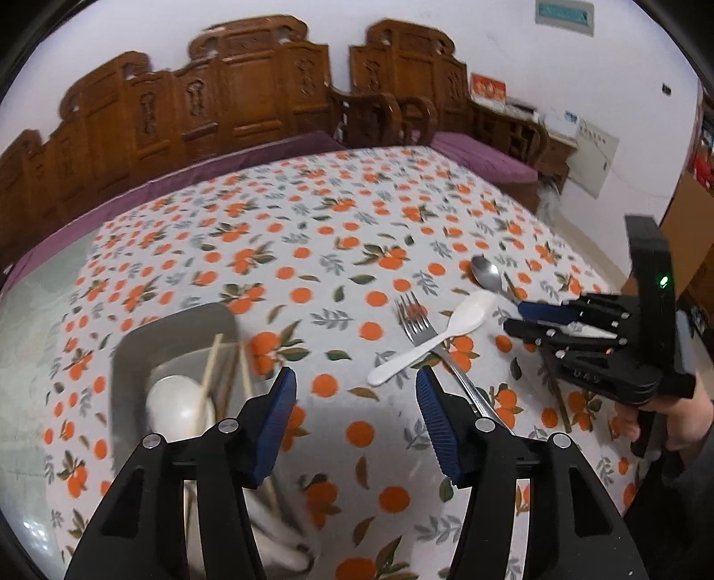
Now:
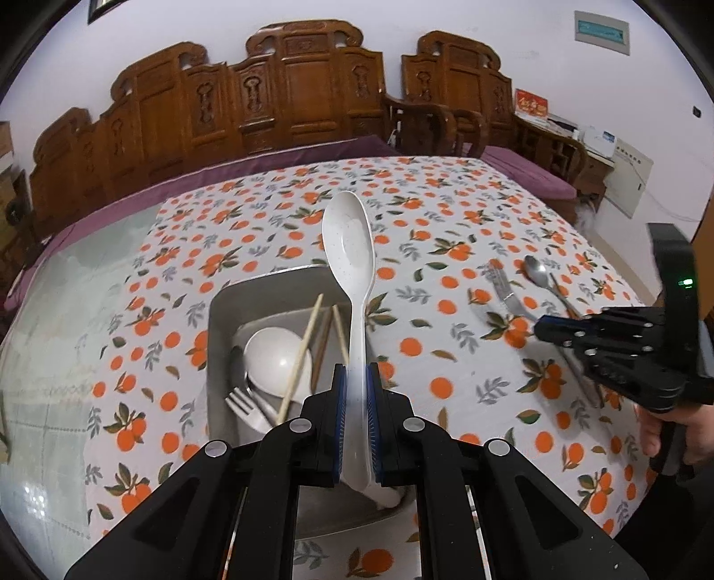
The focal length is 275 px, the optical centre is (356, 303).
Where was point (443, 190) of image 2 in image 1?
[382, 186]
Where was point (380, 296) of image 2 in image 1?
[292, 324]
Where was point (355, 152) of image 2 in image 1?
[297, 151]
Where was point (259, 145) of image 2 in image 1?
[203, 151]
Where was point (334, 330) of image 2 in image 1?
[240, 369]
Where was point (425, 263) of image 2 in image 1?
[349, 277]
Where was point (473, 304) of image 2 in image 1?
[404, 323]
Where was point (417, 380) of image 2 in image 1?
[331, 427]
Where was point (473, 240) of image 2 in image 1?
[410, 242]
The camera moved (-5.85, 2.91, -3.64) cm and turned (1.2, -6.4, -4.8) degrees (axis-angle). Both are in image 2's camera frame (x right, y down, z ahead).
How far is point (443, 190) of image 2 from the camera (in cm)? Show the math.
Same point in image 1: (382, 186)
Lens distortion: too large to triangulate
Depth by eye ≈ 48.9 cm
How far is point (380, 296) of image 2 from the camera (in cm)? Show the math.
Same point in image 1: (292, 324)
Lens distortion: small
With the camera's turn undone = (292, 324) rotated by (-1.2, 6.4, 4.8) degrees = (322, 325)
Parallax in x = 322 − 380 = -58 px
Pixels from centre = 322 − 356 = -34 px
Depth = (focal length × move right − pixels from centre × move ahead) ÷ parallax = (275 × (-5.85) − (-34) × (-3.64)) ÷ (-58) = (-1608.75 − 123.76) ÷ (-58) = -1732.51 ÷ (-58) = 29.9 cm
